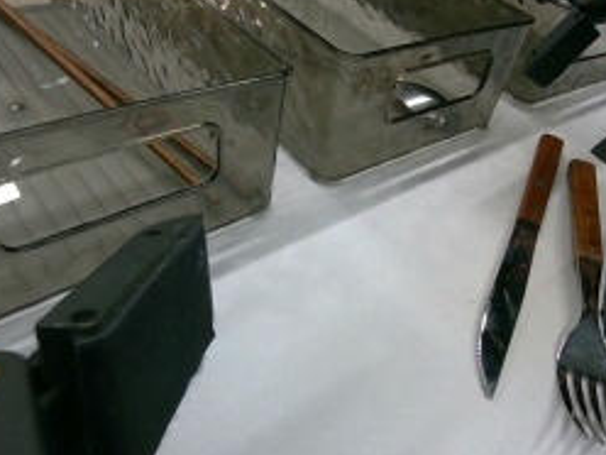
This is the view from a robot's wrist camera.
Do you think the knife near column 514, row 280 or the spot at pixel column 445, row 140 is closer to the camera?
The knife near column 514, row 280.
What is the distance between the camera and the spot at pixel column 465, row 329? In inches, please.
Approx. 8.9 inches.
What's the depth to the spot at pixel column 140, row 189? In inches, please.
Approx. 10.3 inches.
What's the depth to the spot at pixel column 599, row 297? In inches, please.
Approx. 9.7 inches.
what is distance between the knife near column 514, row 280 and the spot at pixel column 445, row 140
In inches, please.
Approx. 4.7 inches.
